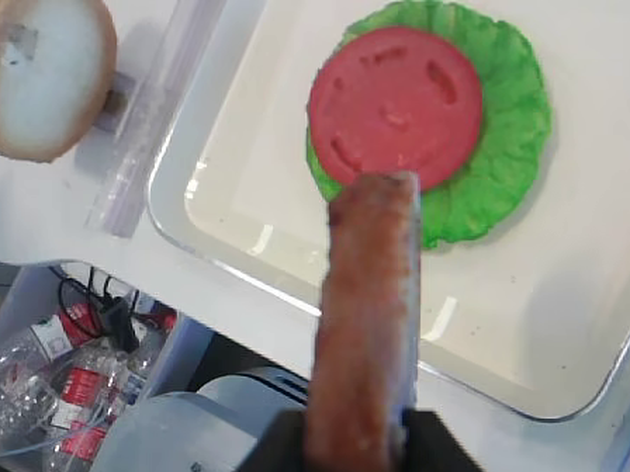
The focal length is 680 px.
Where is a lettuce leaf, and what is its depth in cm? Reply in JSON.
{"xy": [501, 155], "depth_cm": 32.5}
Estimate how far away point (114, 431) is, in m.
0.64
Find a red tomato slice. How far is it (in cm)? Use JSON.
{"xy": [395, 106], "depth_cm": 32.9}
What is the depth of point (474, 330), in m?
0.35
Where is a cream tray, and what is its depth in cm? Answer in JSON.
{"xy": [536, 316], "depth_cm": 34.4}
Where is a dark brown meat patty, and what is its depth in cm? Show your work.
Position in the image: (366, 281)
Edges: (308, 400), (404, 407)
Size in pixels = sqrt((404 - 308)^2 + (407 - 400)^2) = 96 px
Real size ≈ 1.4 cm
Distance = focal length * real size / size in pixels = 680 * 1.4 / 96 = 9.9 cm
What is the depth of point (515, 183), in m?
0.32
